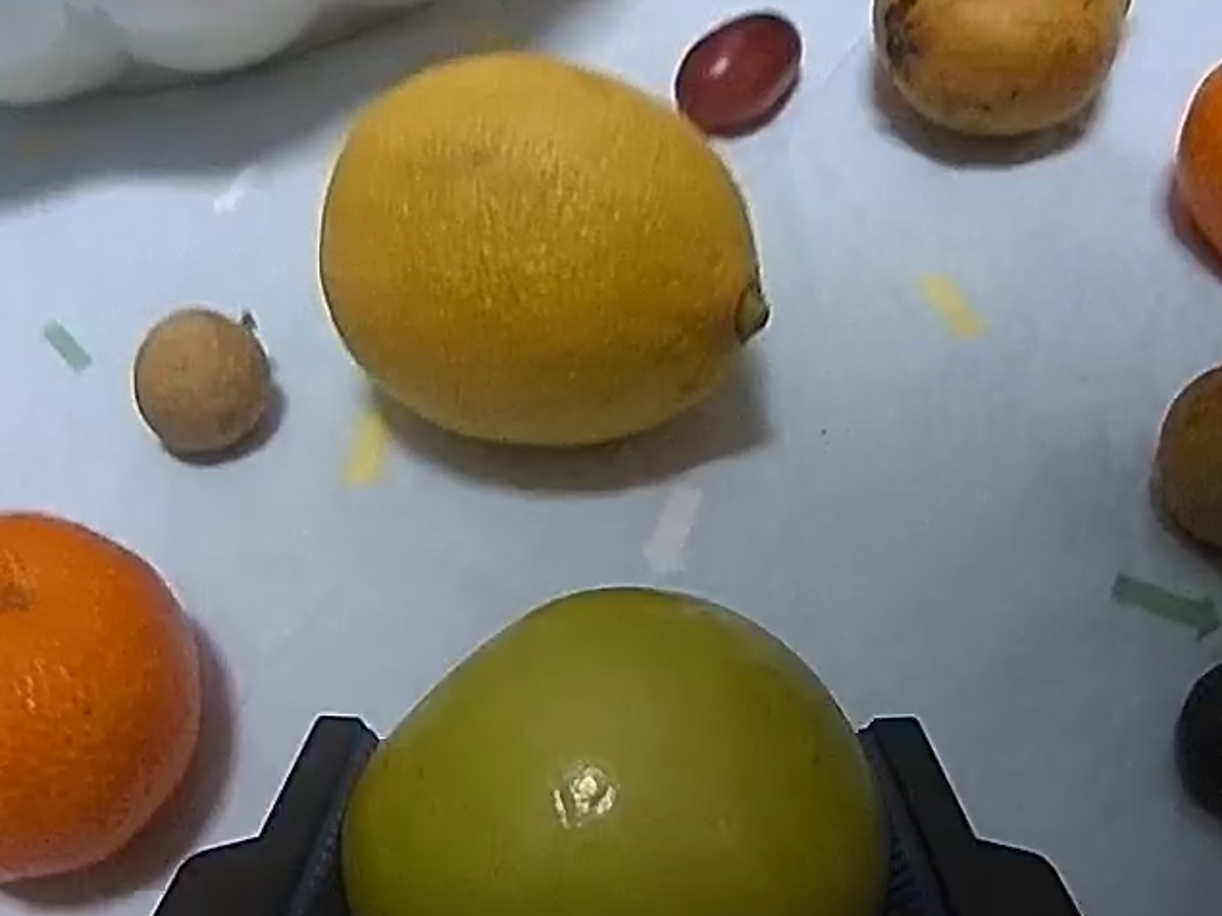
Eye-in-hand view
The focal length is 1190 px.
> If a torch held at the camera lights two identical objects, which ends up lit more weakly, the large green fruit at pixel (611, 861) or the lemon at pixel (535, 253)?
the lemon
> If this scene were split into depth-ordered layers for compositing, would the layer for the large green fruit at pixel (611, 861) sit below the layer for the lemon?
no
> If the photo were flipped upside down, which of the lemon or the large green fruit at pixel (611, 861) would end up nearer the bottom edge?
the lemon
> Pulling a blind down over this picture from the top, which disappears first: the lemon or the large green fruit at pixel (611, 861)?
the lemon
